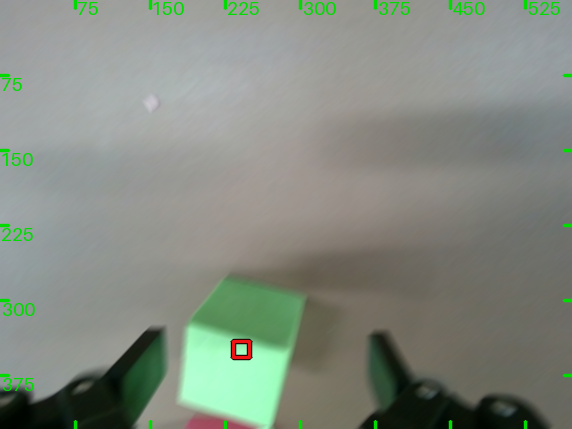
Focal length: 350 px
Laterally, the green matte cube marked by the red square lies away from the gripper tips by 1.6 centimeters left.
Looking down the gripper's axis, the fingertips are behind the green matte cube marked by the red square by 2.7 centimeters.
